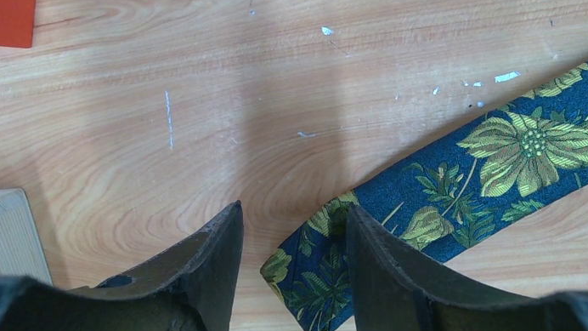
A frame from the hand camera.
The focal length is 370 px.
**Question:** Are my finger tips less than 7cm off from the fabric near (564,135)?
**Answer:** nope

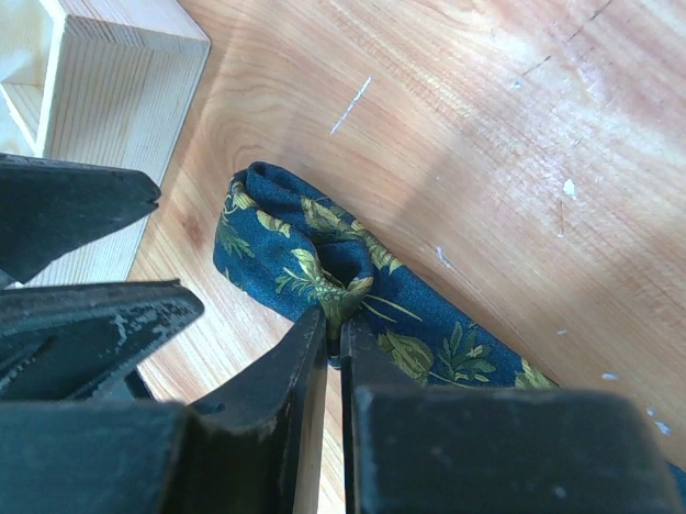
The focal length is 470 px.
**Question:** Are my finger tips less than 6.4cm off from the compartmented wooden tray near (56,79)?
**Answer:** nope

